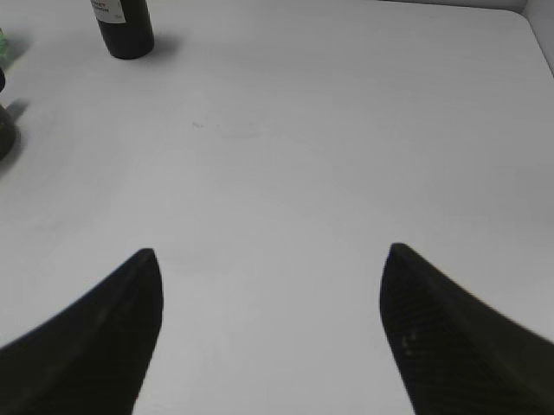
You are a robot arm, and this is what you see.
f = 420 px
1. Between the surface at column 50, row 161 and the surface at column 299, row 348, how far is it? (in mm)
289 mm
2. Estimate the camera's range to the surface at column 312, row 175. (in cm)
39.9 cm
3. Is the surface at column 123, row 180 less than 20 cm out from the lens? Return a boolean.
False
